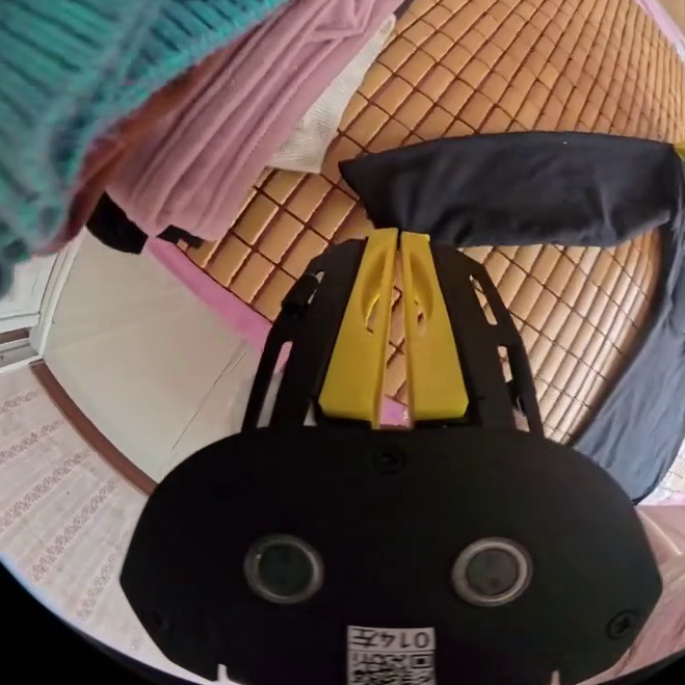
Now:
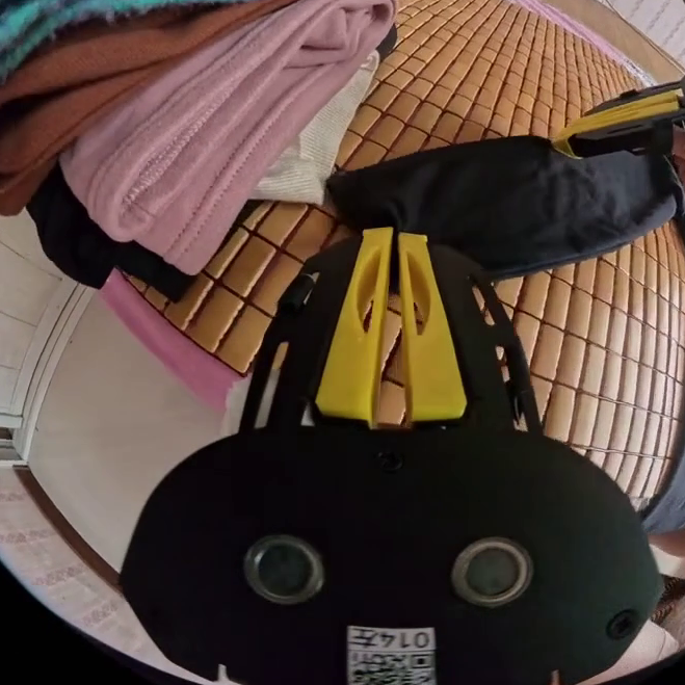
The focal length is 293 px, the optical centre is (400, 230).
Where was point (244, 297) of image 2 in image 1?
[252, 245]
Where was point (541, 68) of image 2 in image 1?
[579, 34]
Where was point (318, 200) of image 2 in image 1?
[318, 168]
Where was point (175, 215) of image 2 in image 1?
[196, 204]
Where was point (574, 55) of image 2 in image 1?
[623, 24]
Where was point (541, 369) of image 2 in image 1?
hidden
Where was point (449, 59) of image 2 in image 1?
[479, 11]
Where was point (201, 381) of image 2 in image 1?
[216, 307]
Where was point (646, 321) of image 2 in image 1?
[588, 318]
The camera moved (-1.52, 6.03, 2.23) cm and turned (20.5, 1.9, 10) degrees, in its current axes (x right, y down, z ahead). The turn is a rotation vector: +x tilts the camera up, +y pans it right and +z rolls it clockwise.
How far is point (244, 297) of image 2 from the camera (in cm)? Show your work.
Same point in image 1: (252, 245)
Lens distortion: too large to triangulate
Depth by eye: about 15.6 cm
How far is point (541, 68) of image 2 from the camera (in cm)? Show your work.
Same point in image 1: (579, 34)
Lens distortion: too large to triangulate
Depth by eye: about 36.6 cm
